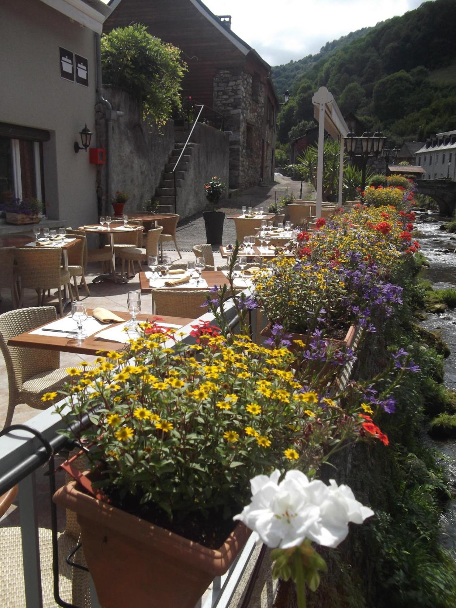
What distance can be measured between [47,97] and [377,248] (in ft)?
21.0

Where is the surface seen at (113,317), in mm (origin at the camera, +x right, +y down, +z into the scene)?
(-685, 81, 3029)

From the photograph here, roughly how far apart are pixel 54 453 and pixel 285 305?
1590 millimetres

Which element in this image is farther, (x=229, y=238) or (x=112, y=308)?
(x=229, y=238)

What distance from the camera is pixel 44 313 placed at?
3.12 meters

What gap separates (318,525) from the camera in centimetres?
70

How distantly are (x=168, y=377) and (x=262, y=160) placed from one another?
24.1 metres

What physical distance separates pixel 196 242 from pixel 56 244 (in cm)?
540

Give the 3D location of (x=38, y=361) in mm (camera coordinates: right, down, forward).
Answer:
(-1182, 357, 3152)

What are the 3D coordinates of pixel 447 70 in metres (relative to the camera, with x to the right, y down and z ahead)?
(28.77, -30.61, 66.31)

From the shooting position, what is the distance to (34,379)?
3.07 meters

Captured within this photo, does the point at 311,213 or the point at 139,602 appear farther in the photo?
the point at 311,213

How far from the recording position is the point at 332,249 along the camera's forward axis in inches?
146

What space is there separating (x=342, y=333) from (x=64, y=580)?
1696mm

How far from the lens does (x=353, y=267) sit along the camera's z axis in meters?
3.36

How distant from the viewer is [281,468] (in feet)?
3.71

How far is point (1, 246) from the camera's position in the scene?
6.05 metres

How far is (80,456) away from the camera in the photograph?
4.54 ft

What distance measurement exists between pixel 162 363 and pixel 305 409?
391 millimetres

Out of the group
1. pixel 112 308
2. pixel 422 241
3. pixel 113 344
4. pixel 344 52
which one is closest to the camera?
pixel 113 344

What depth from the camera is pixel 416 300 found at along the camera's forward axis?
8938mm

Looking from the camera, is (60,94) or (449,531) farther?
(60,94)

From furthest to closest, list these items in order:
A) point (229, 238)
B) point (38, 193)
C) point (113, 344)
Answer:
1. point (229, 238)
2. point (38, 193)
3. point (113, 344)
